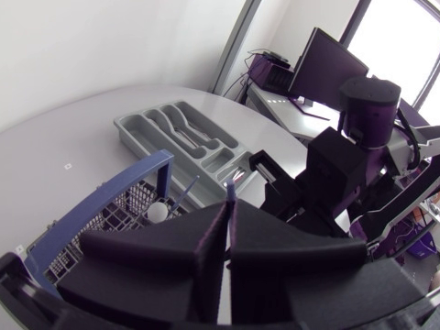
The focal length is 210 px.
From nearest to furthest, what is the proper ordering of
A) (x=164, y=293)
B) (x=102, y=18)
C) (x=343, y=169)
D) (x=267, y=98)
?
(x=164, y=293), (x=343, y=169), (x=102, y=18), (x=267, y=98)

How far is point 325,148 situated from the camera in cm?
14.0

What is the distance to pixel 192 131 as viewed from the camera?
0.628 metres

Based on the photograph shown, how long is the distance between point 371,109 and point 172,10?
2.828 ft

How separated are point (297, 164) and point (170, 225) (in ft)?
2.470

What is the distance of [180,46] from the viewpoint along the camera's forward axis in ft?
2.878

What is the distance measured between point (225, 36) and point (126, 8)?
77.5cm

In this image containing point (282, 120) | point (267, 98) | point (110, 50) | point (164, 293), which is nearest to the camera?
point (164, 293)

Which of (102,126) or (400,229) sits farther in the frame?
(400,229)

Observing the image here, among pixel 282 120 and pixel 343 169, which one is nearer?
pixel 343 169

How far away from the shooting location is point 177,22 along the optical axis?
74.5cm

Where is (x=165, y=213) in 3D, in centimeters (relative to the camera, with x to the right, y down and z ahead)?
(-7.3, 6.5, 26.5)

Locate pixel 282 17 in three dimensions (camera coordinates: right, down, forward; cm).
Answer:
(62.5, -152.0, 168.8)

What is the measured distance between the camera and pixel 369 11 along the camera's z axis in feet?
4.097

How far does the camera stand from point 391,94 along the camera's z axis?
0.130 metres

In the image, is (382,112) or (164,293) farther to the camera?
(382,112)

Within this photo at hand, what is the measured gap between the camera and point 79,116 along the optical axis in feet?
1.723

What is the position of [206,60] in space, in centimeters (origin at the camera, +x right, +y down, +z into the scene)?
(-9.6, -62.8, 114.9)

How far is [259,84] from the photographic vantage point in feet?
4.333

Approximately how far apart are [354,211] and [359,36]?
176.3cm

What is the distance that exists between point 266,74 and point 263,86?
3.39 inches

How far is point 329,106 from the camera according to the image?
131.0 cm

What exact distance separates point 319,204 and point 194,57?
43.24 inches
